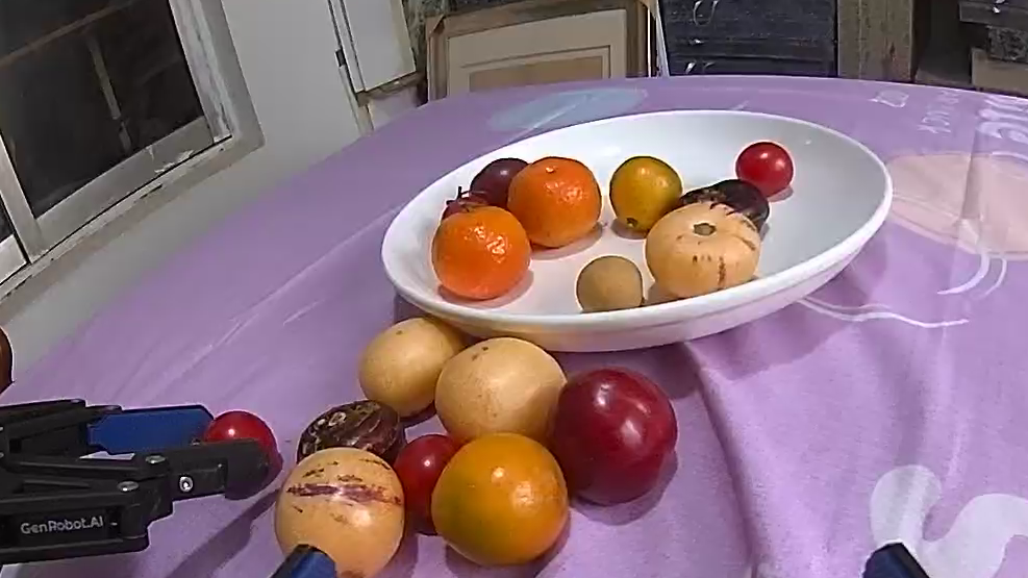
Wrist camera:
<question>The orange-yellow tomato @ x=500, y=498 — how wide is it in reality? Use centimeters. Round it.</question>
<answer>approximately 4 centimeters</answer>
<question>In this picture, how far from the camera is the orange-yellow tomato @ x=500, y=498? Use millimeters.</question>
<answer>approximately 169 millimeters</answer>
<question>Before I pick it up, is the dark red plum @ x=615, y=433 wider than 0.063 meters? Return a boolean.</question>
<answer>false</answer>
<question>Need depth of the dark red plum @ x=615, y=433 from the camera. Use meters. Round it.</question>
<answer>approximately 0.18 meters</answer>
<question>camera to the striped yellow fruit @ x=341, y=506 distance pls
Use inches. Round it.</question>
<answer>approximately 7 inches</answer>
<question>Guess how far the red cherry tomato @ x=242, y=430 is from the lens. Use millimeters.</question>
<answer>approximately 223 millimeters</answer>
